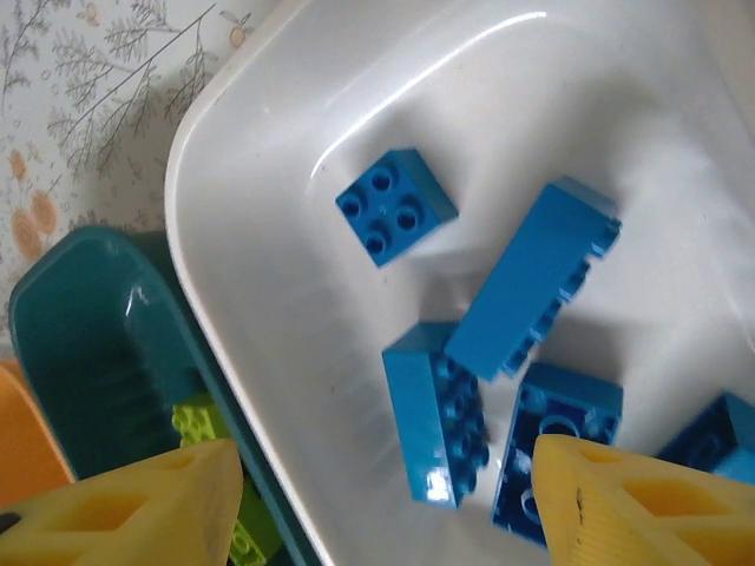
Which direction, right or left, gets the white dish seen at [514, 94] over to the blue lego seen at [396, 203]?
left

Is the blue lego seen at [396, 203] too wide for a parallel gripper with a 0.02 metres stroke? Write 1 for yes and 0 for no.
1

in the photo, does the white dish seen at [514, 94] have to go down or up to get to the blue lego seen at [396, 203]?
down

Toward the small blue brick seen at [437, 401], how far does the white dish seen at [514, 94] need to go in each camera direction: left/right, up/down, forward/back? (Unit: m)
left: 0.024 metres, down: 0.103 metres, forward: 0.012 metres

